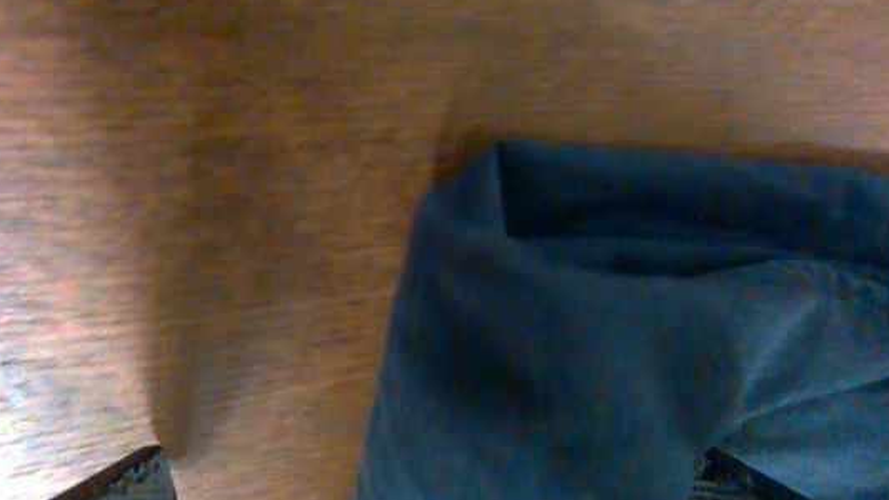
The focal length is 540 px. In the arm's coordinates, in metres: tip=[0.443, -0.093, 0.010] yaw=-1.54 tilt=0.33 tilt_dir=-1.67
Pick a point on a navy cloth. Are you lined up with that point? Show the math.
Navy cloth: pixel (666, 304)
Where the gripper would land: (399, 417)
Error right in the image ≈ 0.056 m
Error up in the image ≈ 0.019 m
Image right, in the arm's axes = (cos(yaw), sin(yaw)) = (cos(-1.54), sin(-1.54)) = (0.031, -1.000)
Image up, in the arm's axes = (-sin(yaw), cos(yaw)) = (1.000, 0.031)
Move = error right * image right + error up * image up = 0.056 * (0.031, -1.000) + 0.019 * (1.000, 0.031) = (0.021, -0.055) m
Goal = tip + move = (0.443, -0.093) + (0.021, -0.055) = (0.464, -0.148) m
Distance to move = sqrt(0.021^2 + (-0.055)^2) = 0.059 m
Lined up (within 0.02 m)? 0.059 >= 0.02, so no
